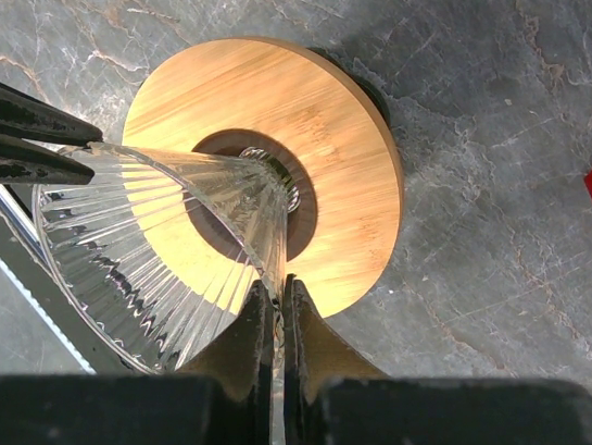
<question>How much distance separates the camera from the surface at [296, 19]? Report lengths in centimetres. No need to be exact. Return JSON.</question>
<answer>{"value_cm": 24}</answer>
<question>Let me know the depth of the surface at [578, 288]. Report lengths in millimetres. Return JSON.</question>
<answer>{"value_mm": 253}</answer>
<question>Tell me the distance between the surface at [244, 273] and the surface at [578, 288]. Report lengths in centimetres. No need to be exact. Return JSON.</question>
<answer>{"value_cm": 19}</answer>
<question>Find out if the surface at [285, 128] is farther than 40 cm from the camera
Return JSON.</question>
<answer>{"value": false}</answer>
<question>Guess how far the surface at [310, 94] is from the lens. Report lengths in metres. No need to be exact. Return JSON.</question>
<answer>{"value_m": 0.16}</answer>
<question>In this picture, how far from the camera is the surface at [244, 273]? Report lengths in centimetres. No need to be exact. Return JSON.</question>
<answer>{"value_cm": 18}</answer>
